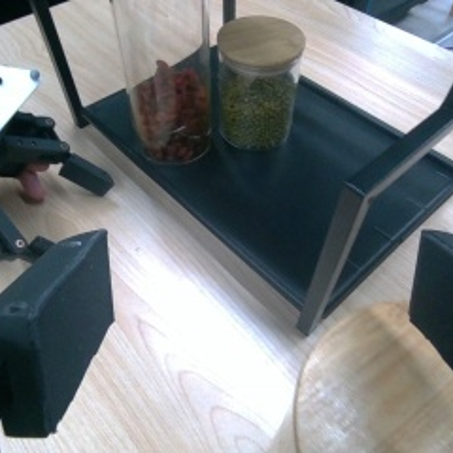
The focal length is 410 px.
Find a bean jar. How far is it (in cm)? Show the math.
Location: (259, 42)
Endpoints: (219, 83), (297, 83)
Size in pixels = 297 - 219 = 78 px
True size ≈ 6.1 cm
Depth = focal length × true size / size in pixels = 410 × 6.1 / 78 = 32.1 cm
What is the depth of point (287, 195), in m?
0.328
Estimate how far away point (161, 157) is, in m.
0.343
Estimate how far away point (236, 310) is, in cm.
28.2
